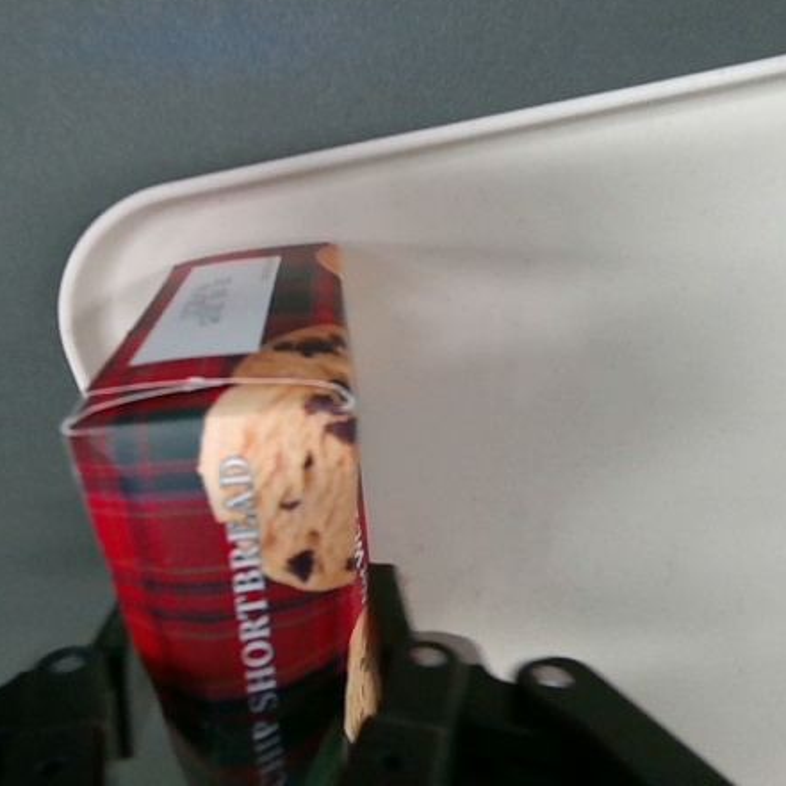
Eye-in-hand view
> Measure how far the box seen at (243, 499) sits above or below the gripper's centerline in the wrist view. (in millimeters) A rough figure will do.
Up by 45 millimetres.
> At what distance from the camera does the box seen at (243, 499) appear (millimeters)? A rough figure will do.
97 millimetres.
